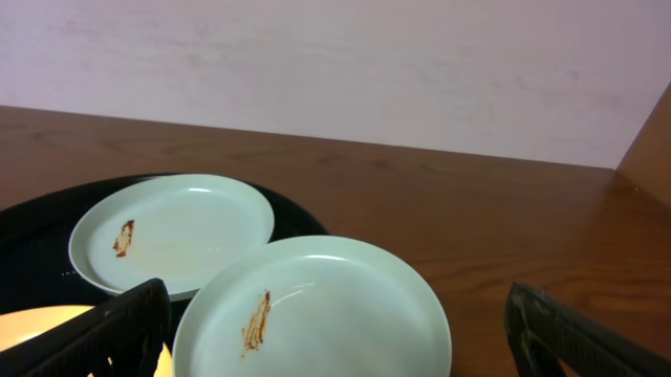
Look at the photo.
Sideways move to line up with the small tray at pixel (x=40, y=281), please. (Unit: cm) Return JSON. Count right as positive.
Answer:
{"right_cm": -23.6}
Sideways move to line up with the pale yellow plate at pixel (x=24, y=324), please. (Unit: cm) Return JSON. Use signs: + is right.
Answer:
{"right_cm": -21.2}
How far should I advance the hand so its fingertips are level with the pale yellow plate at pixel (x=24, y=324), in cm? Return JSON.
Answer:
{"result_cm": 9.8}
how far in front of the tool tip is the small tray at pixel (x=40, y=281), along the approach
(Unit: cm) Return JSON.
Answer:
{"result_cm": 14.1}
